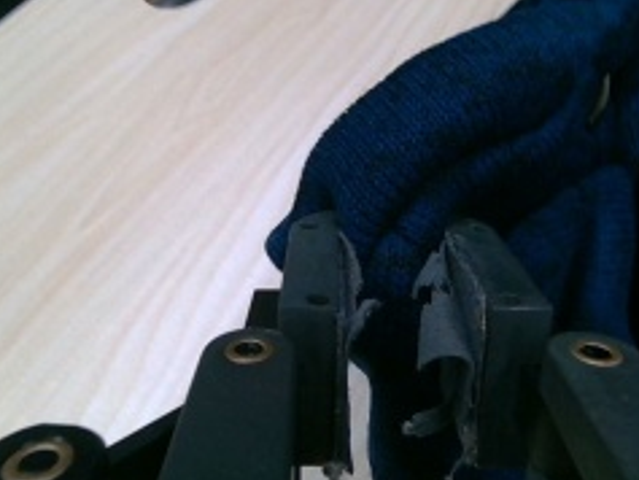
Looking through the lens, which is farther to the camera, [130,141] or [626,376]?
[130,141]

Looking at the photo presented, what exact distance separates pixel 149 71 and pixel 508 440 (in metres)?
0.321

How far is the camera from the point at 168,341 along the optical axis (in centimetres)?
25.5

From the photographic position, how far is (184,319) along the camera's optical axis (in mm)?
260

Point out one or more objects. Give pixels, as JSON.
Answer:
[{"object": "knit", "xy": [575, 138]}]

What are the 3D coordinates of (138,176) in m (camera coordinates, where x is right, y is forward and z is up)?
(-0.093, 0.304, 0.033)

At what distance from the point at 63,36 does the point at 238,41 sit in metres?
0.116

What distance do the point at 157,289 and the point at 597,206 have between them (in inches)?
8.07

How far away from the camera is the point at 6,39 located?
375mm

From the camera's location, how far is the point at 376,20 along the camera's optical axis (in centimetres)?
34.6

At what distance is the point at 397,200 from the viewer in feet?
0.289

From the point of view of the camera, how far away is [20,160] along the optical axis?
319 millimetres

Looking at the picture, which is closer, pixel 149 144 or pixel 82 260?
pixel 82 260

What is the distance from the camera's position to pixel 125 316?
0.866 feet

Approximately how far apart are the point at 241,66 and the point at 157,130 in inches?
2.45

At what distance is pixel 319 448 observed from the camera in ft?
0.247

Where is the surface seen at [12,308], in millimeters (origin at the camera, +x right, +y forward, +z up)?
(-142, 272, -32)

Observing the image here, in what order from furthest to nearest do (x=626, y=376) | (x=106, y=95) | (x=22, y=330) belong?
(x=106, y=95), (x=22, y=330), (x=626, y=376)
